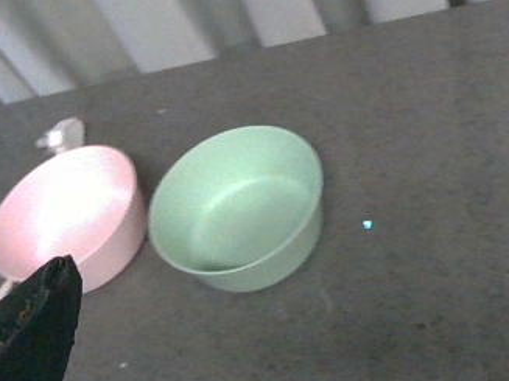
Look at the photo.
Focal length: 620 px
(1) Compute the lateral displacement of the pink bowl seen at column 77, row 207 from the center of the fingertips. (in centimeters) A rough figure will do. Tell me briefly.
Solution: Should be 16 centimeters to the left.
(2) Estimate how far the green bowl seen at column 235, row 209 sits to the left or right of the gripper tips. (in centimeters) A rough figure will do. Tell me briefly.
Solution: 3 centimeters to the left, more or less.
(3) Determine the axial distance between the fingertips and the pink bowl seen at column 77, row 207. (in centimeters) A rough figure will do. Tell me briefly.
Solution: Roughly 32 centimeters ahead of the tips.
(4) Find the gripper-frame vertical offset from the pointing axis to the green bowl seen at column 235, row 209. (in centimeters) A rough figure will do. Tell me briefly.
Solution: Shift 20 centimeters down.
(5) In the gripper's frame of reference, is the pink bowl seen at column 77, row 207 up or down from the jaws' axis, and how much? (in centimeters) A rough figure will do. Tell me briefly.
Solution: Move 23 centimeters down.
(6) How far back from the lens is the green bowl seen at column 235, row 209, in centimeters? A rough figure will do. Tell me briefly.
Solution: Approximately 45 centimeters.
